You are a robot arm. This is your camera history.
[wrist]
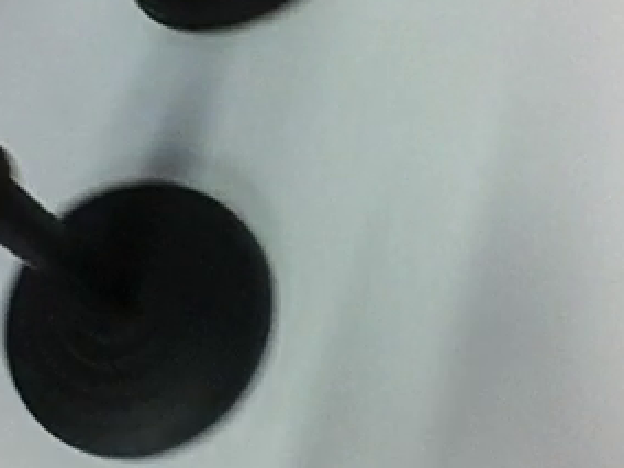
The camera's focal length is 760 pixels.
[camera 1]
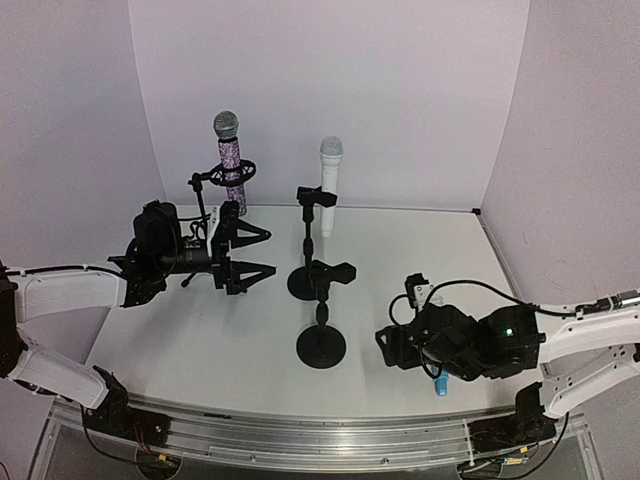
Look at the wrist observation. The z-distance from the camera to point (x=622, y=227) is 0.263 m.
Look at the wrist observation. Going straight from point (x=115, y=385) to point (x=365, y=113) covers 0.146 m.
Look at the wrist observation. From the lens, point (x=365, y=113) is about 0.305 m away.
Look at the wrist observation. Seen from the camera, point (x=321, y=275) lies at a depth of 0.279 m.
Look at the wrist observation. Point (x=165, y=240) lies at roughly 0.281 m from the camera.
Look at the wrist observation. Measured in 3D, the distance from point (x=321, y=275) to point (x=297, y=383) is 0.041 m.
